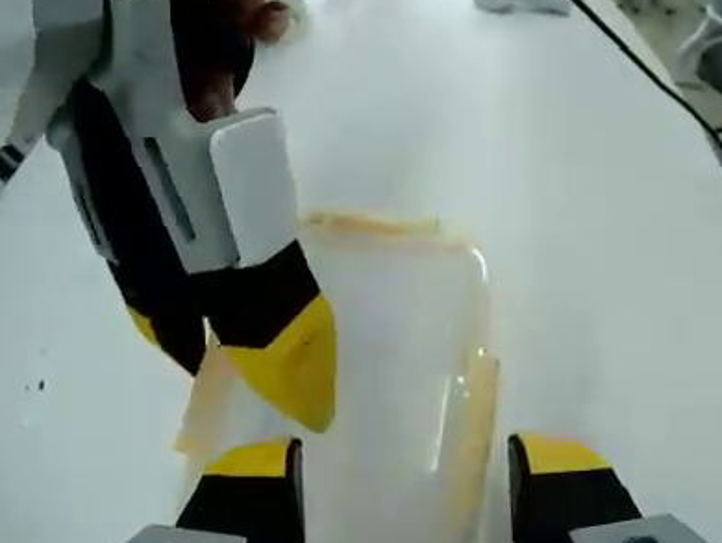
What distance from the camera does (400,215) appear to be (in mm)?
271

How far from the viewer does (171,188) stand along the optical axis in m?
0.079

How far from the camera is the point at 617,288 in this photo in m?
0.202

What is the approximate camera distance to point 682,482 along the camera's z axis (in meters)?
0.133

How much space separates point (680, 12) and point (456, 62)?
2814 mm

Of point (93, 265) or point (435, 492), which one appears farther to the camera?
point (93, 265)

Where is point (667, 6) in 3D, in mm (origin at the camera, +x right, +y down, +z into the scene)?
(2047, -1839, 1604)

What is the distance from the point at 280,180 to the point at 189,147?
2.2cm

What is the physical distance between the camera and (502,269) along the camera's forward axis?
230 mm

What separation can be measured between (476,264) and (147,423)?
0.250m

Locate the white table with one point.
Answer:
(582, 236)

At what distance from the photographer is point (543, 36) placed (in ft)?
1.208

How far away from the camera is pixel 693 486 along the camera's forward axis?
0.128 metres

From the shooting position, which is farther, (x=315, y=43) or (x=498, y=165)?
(x=315, y=43)

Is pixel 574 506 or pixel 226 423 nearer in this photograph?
pixel 574 506

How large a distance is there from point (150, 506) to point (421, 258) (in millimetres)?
250

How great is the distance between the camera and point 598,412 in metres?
0.170

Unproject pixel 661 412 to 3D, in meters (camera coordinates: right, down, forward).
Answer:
(0.160, 0.080, 0.157)
